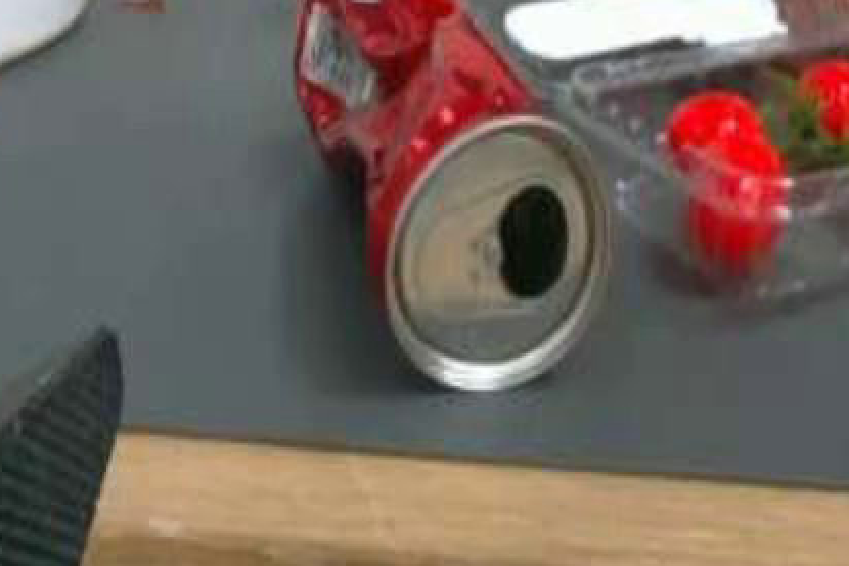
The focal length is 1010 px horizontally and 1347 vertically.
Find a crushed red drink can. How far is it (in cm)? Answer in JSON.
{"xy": [481, 189], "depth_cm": 22.1}
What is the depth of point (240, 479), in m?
0.210
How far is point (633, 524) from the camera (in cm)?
20.4
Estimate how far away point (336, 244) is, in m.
0.293
